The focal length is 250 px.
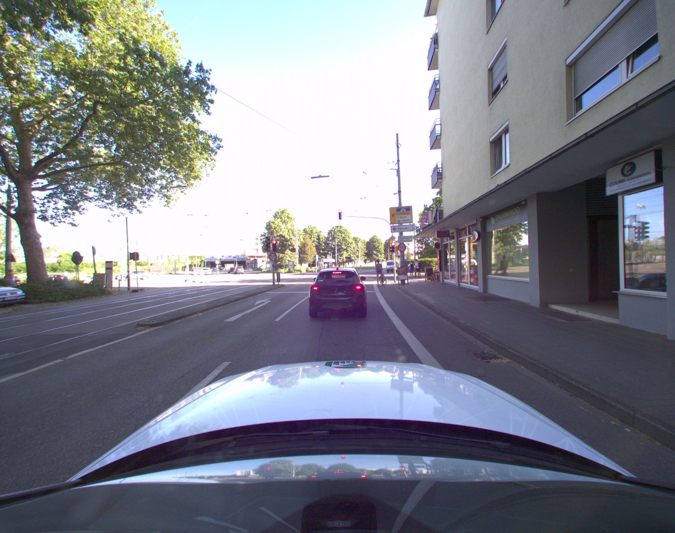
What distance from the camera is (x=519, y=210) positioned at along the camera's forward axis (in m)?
8.02

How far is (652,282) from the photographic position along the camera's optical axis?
4.48 metres

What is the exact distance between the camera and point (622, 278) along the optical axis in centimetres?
491

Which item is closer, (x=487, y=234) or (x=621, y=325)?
(x=621, y=325)

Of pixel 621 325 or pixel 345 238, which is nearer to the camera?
pixel 621 325

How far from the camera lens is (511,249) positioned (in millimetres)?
9721

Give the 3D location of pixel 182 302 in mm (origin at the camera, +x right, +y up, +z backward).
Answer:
(-7031, -1624, -11121)

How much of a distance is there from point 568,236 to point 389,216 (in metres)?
11.2

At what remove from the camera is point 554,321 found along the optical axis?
5.48 m

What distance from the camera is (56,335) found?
588cm

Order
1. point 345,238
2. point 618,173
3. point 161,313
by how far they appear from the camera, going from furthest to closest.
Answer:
point 345,238
point 161,313
point 618,173

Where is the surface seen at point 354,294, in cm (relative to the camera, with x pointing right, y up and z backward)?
(36, -81, -710)

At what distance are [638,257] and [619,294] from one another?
0.76m

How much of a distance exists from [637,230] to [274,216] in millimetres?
61833

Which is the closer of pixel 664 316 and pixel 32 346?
pixel 664 316

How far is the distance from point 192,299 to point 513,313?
1264 cm

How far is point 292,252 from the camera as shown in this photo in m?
61.8

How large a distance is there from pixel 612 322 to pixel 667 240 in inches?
73.7

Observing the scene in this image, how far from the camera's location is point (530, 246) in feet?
24.0

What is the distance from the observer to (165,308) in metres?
9.54

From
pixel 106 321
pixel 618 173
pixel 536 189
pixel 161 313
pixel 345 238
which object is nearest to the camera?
pixel 618 173

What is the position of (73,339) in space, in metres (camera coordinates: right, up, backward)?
(-5.69, -1.56, -5.34)

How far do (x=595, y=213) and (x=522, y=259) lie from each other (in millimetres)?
2383
